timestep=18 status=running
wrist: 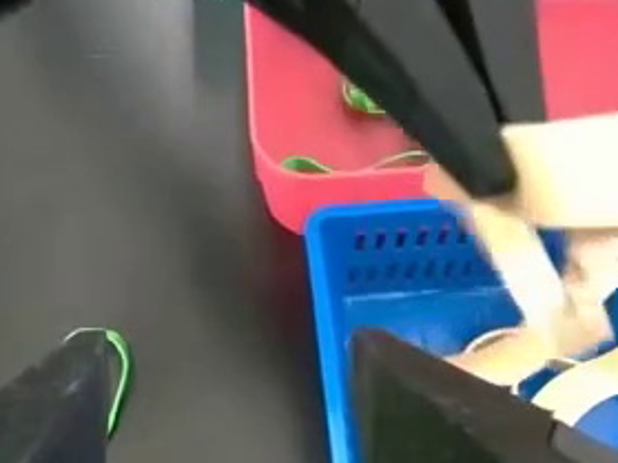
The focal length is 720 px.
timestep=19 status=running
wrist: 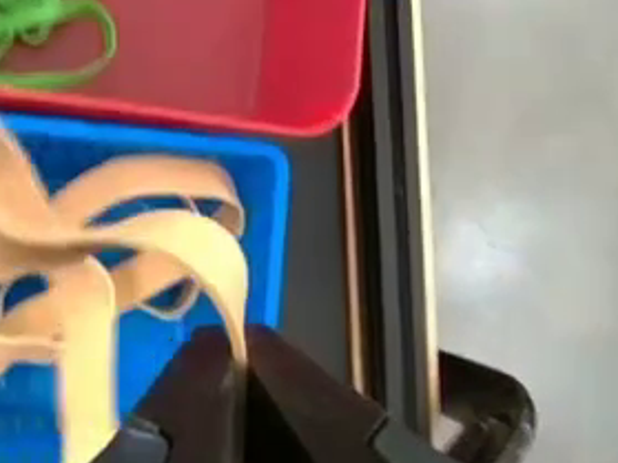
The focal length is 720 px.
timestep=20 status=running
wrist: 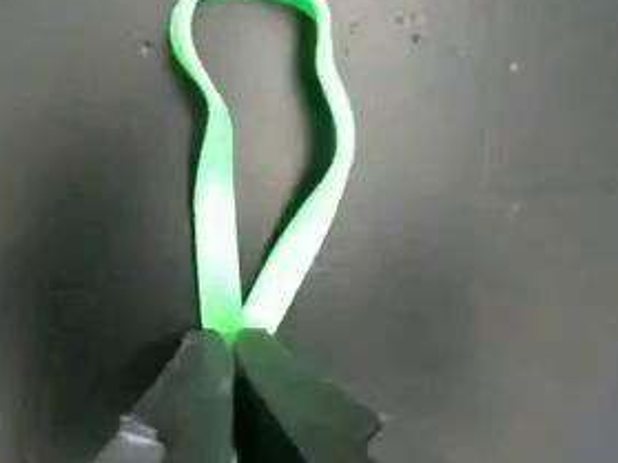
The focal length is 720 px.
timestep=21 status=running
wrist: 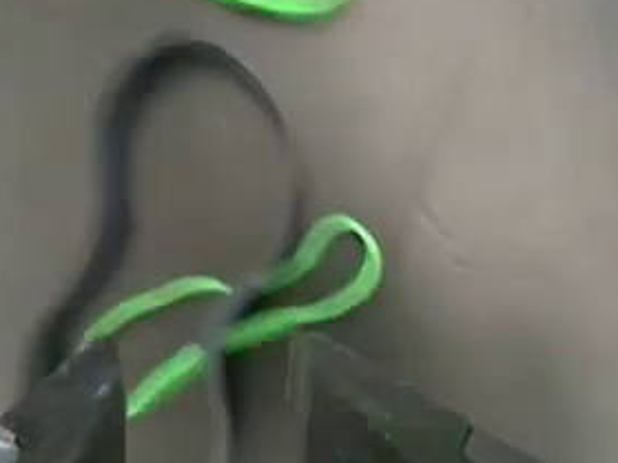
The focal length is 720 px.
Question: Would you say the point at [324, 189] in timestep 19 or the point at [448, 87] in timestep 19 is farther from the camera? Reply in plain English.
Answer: It would be the point at [448, 87] in timestep 19.

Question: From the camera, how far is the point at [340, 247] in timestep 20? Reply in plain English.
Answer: That's 11.1cm.

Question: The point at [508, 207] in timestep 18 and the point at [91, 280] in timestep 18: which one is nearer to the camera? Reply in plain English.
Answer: It's the point at [508, 207] in timestep 18.

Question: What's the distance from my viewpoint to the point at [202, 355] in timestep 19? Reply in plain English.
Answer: Around 9.3cm.

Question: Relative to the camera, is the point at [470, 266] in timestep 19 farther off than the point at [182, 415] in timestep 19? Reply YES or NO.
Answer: YES

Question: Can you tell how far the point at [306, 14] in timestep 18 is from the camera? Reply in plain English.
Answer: Somewhere near 13.1cm.

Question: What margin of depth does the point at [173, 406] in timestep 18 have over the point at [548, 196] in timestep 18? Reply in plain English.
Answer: Approximately 14.9cm.

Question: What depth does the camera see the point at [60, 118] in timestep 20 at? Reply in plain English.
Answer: It's about 9.7cm away.

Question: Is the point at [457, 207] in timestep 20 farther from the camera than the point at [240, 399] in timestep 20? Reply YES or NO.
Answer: YES

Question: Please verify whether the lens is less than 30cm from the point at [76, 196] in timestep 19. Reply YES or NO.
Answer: YES

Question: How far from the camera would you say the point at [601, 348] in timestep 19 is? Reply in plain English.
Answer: Estimated at 145.0cm.

